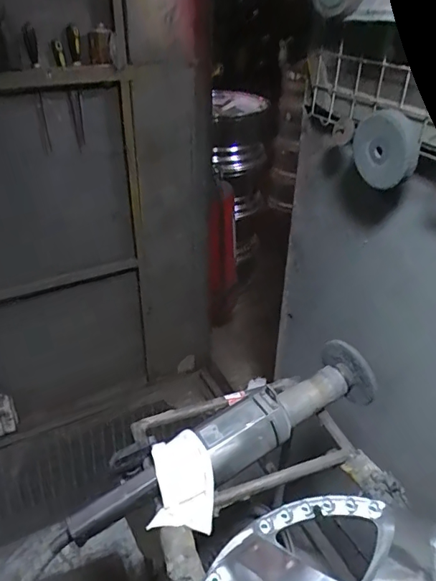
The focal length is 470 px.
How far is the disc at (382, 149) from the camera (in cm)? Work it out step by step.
Edges: (386, 108), (386, 190)
Physical size ≈ 13.1 cm
Size in the image = 190 − 108 = 82 px
Distance from the camera = focal length × physical size ÷ size in the image = 470 × 13.1 ÷ 82 = 75.1 cm
